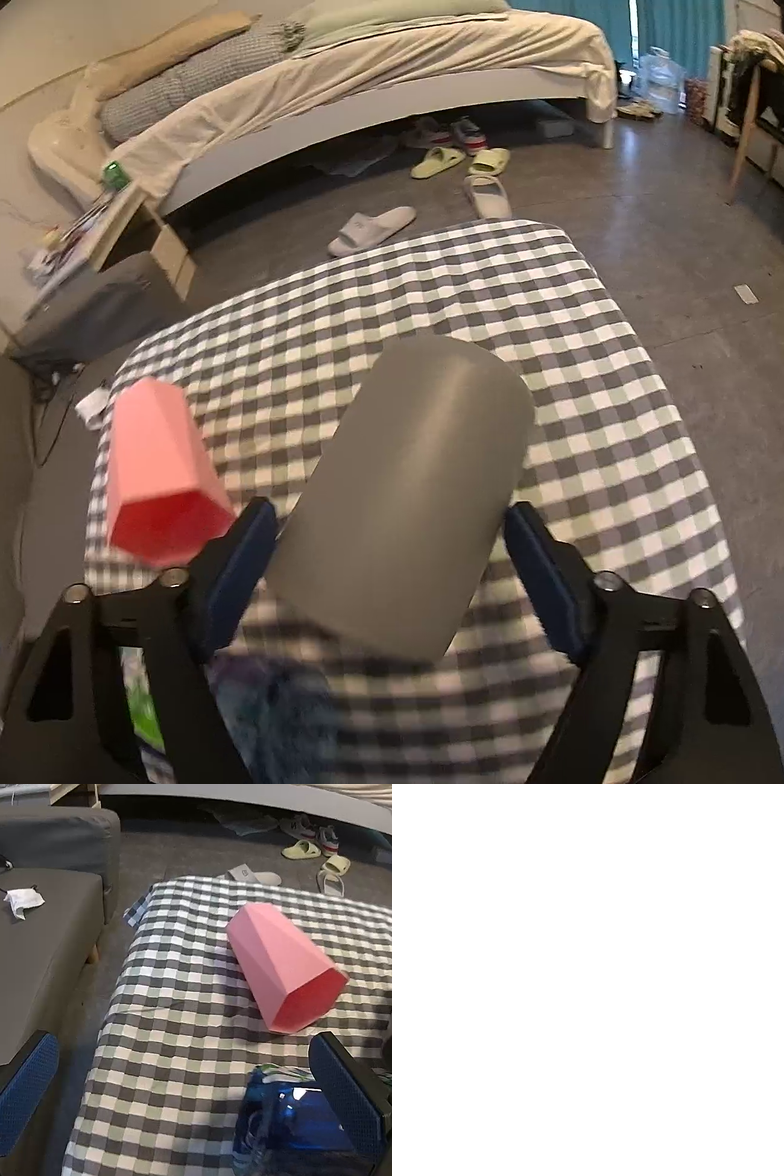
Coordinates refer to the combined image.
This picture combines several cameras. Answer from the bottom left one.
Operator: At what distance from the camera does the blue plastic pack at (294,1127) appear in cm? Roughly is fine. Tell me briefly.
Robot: 11 cm.
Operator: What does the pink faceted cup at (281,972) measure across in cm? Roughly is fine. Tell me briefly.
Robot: Approximately 6 cm.
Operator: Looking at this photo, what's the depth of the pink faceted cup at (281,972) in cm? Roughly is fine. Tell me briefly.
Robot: Maybe 19 cm.
